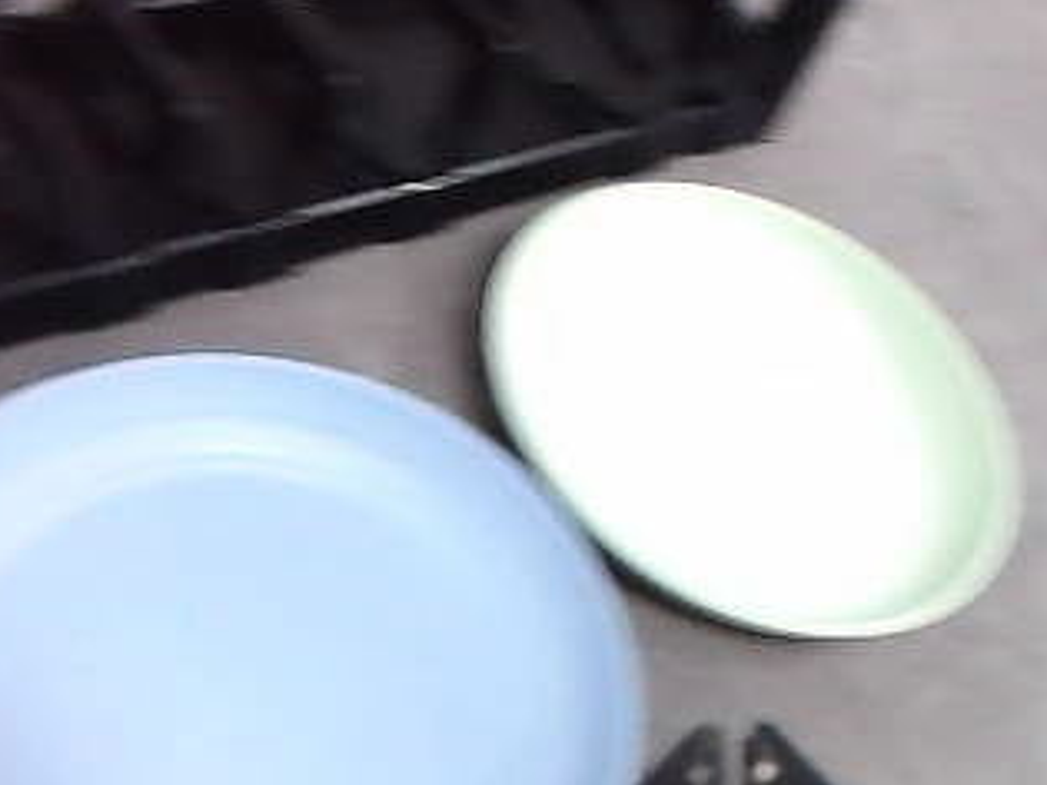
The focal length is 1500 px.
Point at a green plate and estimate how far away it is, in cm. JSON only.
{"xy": [769, 427], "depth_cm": 54.6}
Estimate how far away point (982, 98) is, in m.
0.757
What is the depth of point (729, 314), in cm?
57.4
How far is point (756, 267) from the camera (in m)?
0.597
